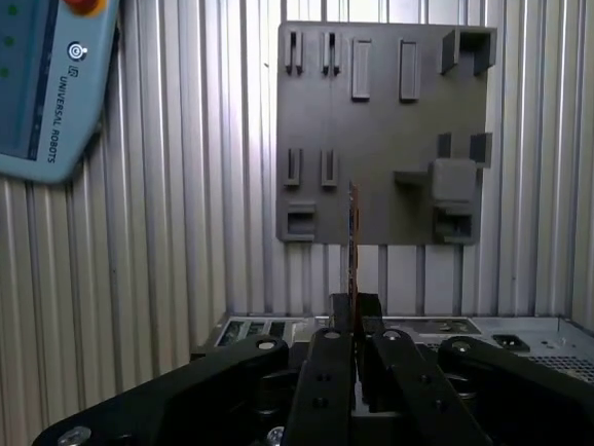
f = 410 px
Edge to edge, how wide is the grey holder tray (centimeters)? Reply in plain English. Approximately 19.8cm.
Let me know the depth of the grey holder tray. Give it in centimeters. Reply in plain English. Somewhere near 39.6cm.
